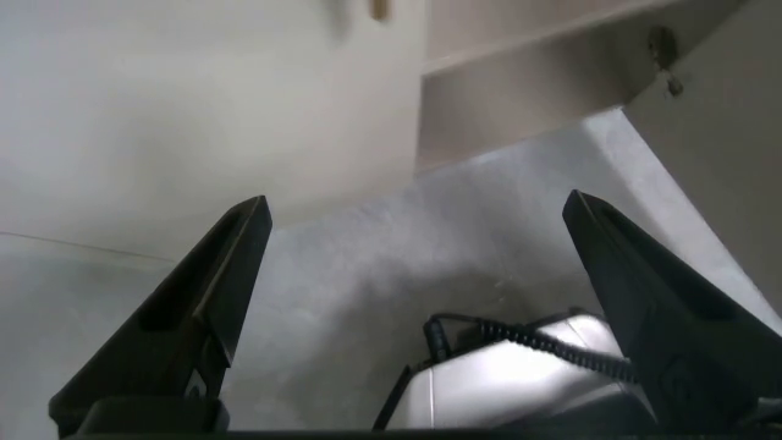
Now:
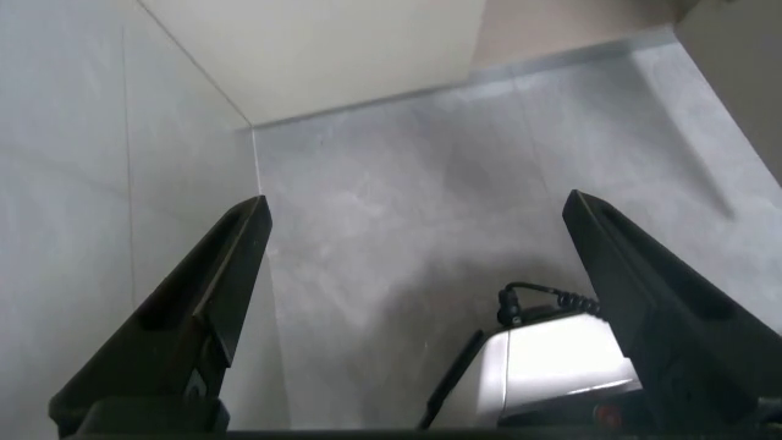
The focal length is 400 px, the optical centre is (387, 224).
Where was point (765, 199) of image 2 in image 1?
[729, 269]
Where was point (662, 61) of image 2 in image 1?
[616, 128]
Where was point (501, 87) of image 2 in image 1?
[451, 170]
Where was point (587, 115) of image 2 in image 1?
[543, 194]
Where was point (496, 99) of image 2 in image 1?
[447, 185]
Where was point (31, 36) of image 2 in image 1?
out of view
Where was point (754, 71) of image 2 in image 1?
[710, 170]
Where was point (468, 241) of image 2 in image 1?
hidden
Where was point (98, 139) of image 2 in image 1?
out of view
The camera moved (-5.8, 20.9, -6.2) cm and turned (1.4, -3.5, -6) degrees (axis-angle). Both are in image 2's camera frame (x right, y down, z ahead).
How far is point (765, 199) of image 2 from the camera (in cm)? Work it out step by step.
Same point in image 1: (729, 269)
Lens distortion: too large to triangulate
Depth ≈ 72.5 cm
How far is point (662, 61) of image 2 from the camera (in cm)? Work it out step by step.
Same point in image 1: (616, 128)
Lens distortion: small
Without the rotation = (616, 128) rotated by (-1.4, 3.5, 6) degrees = (657, 161)
Disparity in y = 161 - 61 = 100 px
Pixels from centre = 161 - 224 = -63 px
Depth = (focal length * move down - pixels from centre * move ahead) / disparity = (400 * 20.9 - (-63) * (-6.2)) / 100 = (8360 - 390.6) / 100 = 7969.4 / 100 = 79.7 cm
